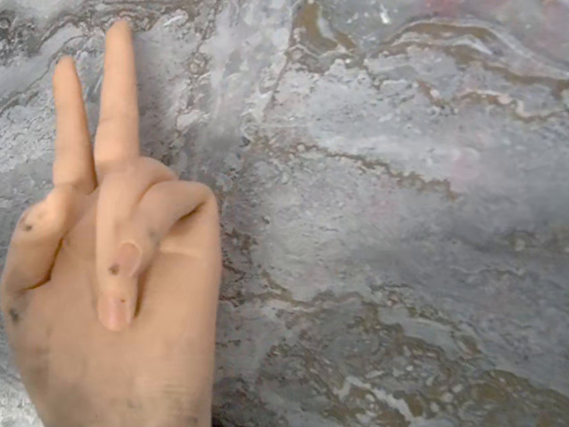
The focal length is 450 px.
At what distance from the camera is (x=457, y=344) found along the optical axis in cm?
17.1

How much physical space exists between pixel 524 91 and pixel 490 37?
0.02 m

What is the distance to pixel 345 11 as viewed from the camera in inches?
8.17

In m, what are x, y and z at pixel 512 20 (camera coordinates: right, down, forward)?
(0.073, -0.061, 0.194)

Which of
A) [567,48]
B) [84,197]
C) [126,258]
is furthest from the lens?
[567,48]

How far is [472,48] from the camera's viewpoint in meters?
0.19

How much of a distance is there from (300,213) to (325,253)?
18 millimetres

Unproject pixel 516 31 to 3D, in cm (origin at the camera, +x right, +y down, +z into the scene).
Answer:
(7.4, -5.7, 19.3)

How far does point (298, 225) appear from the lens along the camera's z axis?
0.19 m

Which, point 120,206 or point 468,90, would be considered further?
point 468,90

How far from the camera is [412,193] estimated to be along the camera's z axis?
18.5cm

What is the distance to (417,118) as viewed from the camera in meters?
0.19

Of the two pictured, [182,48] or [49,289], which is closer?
[49,289]

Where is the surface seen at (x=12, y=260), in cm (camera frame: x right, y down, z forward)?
(-10.1, 1.6, 14.8)

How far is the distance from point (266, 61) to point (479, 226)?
0.10 m

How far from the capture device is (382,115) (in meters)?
0.19

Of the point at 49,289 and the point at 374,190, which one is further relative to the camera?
the point at 374,190

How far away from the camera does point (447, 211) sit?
18.2 cm

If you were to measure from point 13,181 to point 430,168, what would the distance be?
0.654 ft

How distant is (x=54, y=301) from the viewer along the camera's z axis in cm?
14.6

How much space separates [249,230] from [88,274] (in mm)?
70

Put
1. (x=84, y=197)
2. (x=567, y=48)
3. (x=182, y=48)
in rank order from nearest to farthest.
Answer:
(x=84, y=197) < (x=567, y=48) < (x=182, y=48)

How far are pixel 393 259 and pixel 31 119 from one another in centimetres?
19.3
